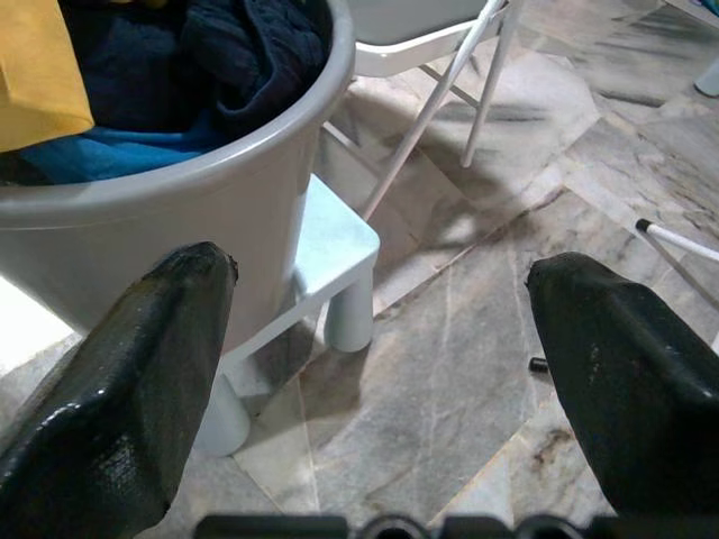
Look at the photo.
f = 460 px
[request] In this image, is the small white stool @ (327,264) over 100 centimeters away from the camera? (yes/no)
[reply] no
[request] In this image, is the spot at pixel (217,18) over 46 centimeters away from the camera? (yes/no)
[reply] no
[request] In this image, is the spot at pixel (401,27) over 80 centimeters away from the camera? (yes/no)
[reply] no
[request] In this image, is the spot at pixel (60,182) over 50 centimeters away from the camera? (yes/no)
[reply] no
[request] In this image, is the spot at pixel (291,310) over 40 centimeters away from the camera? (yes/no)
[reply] yes
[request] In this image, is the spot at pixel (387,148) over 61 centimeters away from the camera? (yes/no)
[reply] yes
